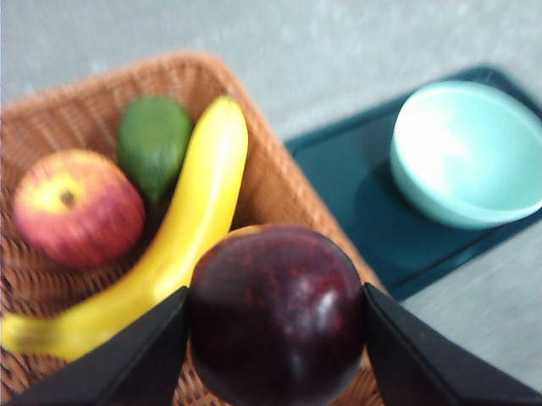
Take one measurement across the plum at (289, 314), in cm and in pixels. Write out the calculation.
Real span ≈ 4.9 cm
Endpoints: (189, 316), (363, 313)
Span in pixels = √((363 − 189)² + (316 − 313)²) = 174 px
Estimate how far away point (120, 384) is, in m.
0.077
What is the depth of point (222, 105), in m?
0.277
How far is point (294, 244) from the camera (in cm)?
10.9
